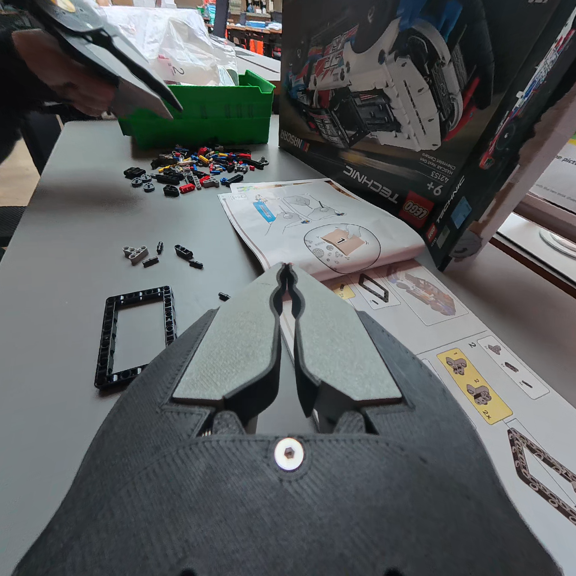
the spot at column 14, row 444 depth value:
15.4 centimeters
the spot at column 474, row 410 range from camera:
18.3 centimeters
viewer distance to the spot at column 237, row 321:
9.0 centimeters
the spot at column 129, row 2 distance to camera:
330.9 centimeters
distance camera to the spot at column 71, row 202:
33.8 centimeters
the spot at column 20, row 487 distance from viewpoint:
14.0 centimeters
